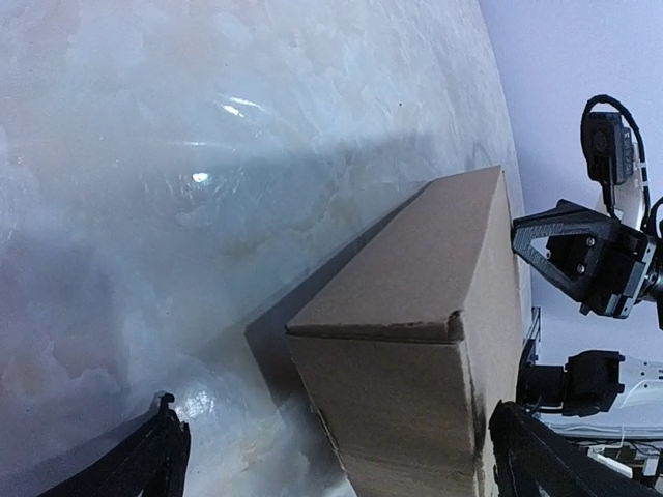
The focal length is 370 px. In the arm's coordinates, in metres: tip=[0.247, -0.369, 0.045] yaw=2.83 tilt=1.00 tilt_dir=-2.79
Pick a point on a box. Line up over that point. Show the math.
Box: at (406, 347)
Where the gripper would land: (249, 401)
Gap right in the image ≈ 0.002 m
Gap up in the image ≈ 0.025 m
Image right, in the arm's axes = (cos(yaw), sin(yaw)) = (cos(2.83), sin(2.83)) = (-0.952, 0.307)
Image up, in the arm's axes = (-sin(yaw), cos(yaw)) = (-0.307, -0.952)
Move = gap right × image right + gap up × image up = 0.002 × (-0.952, 0.307) + 0.025 × (-0.307, -0.952) = (-0.010, -0.023) m
Goal = tip + move = (0.247, -0.369) + (-0.010, -0.023) = (0.237, -0.392) m
Distance to move = √((-0.010)² + (-0.023)²) = 0.025 m
Lined up before moving (within 0.02 m)? 0.025 ≥ 0.02, so no
